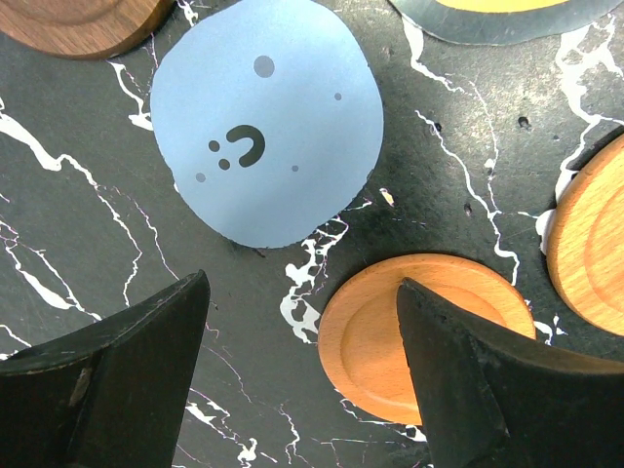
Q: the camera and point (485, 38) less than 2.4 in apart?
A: no
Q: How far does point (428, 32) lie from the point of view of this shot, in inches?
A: roughly 4.6 in
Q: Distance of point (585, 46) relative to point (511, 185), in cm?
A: roughly 4.6 cm
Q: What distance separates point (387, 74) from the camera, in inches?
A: roughly 4.9 in
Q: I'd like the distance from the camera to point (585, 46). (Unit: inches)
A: roughly 4.5 in
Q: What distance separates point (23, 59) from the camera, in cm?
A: roughly 13.8 cm
